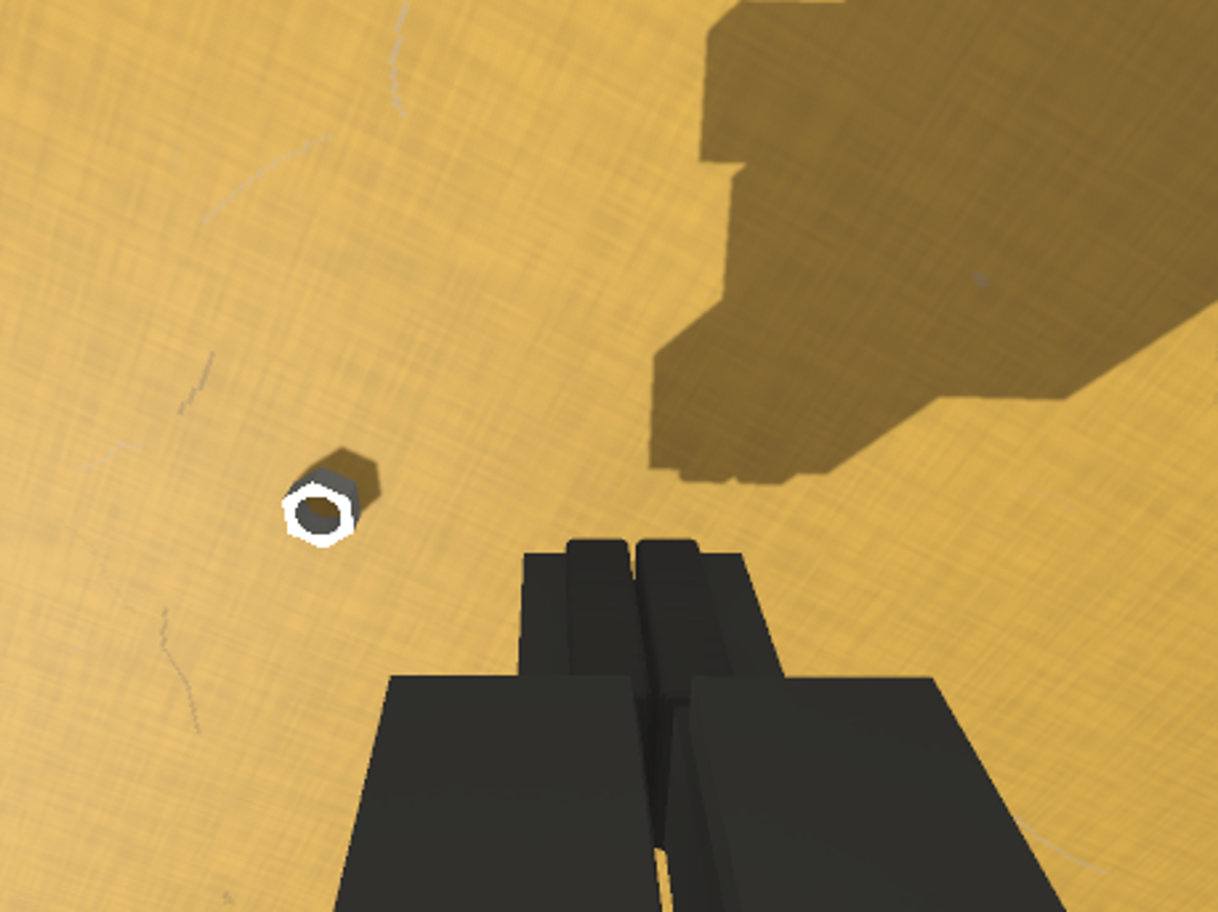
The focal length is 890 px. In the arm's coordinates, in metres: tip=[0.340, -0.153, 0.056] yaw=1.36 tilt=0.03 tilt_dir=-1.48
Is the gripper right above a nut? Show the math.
Nut: pixel (317, 522)
Where the gripper would land: (620, 509)
Error right in the image ≈ -0.045 m
Error up in the image ≈ -0.001 m
Image right, in the arm's axes = (cos(yaw), sin(yaw)) = (cos(1.36), sin(1.36)) = (0.209, 0.978)
Image up, in the arm's axes = (-sin(yaw), cos(yaw)) = (-0.978, 0.209)
Move = error right · image right + error up · image up = -0.045 · (0.209, 0.978) + (-0.001) · (-0.978, 0.209) = (-0.008, -0.044) m
Target = tip + move = (0.340, -0.153) + (-0.008, -0.044) = (0.332, -0.197) m
Length of the move = √((-0.008)² + (-0.044)²) = 0.045 m
Lined up (within 0.02 m)? 0.045 ≥ 0.02, so no
